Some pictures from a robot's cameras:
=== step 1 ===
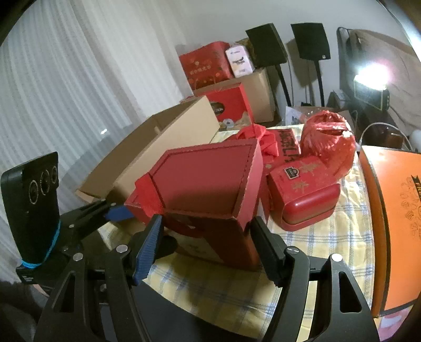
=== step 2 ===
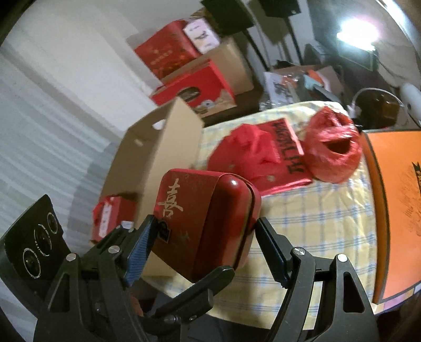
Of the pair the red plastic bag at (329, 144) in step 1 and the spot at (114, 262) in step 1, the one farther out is the red plastic bag at (329, 144) in step 1.
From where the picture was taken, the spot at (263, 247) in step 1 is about 0.084 m away.
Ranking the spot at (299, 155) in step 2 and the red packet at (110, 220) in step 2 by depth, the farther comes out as the red packet at (110, 220) in step 2.
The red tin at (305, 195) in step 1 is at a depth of 0.142 m.
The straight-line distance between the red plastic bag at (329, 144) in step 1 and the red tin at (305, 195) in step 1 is 0.080 m.
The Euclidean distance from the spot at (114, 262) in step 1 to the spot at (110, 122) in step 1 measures 0.605 m.
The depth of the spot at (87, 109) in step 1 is 0.446 m.
